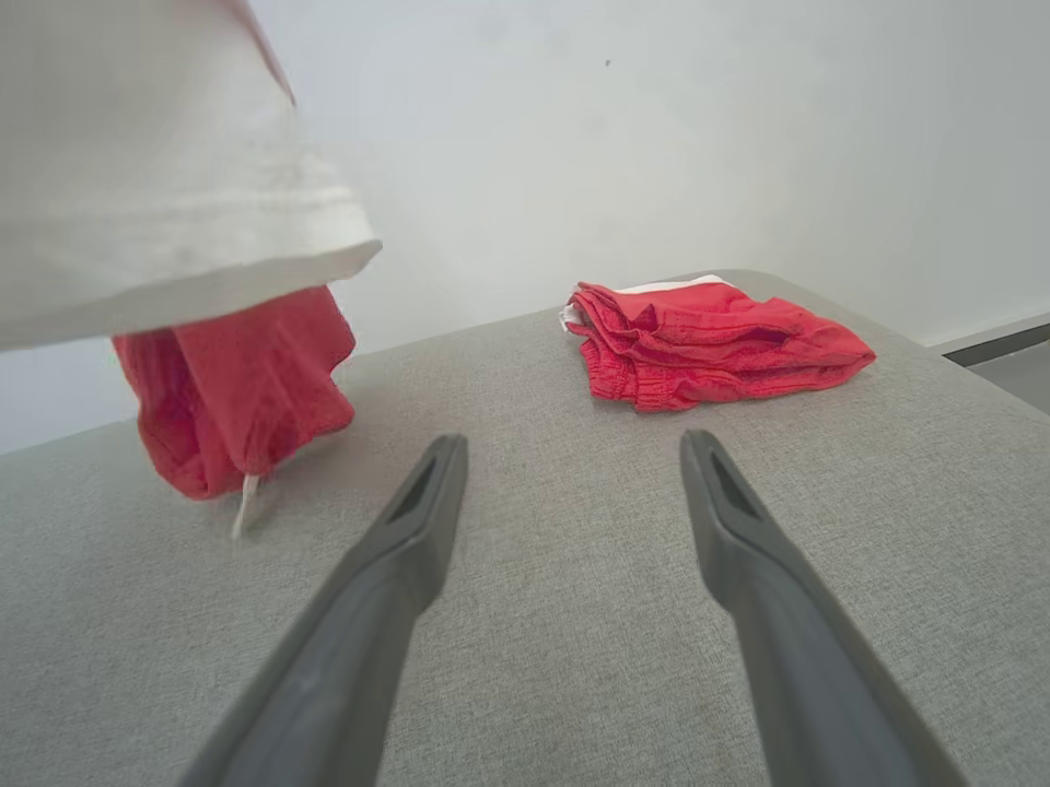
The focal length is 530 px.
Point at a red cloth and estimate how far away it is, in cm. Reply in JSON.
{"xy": [687, 345], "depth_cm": 30.6}
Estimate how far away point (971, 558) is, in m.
0.222
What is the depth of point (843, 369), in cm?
33.1
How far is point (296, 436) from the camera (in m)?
0.292
